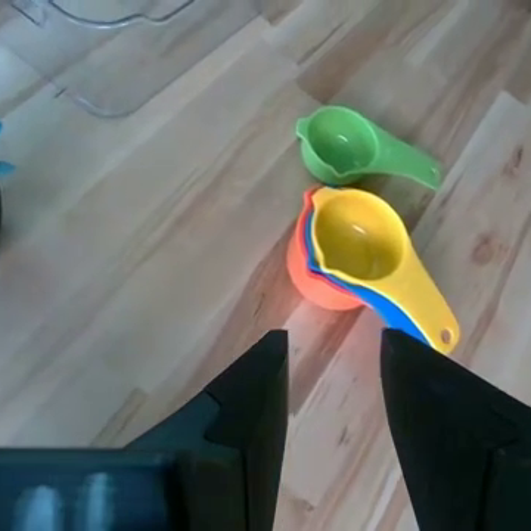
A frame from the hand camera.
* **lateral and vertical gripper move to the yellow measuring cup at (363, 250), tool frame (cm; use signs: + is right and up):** [3.9, -5.4]
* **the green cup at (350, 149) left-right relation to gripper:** right
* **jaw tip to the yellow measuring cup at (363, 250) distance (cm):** 25.7
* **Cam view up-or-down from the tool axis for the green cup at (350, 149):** up
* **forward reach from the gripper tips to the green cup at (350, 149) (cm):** 33.6
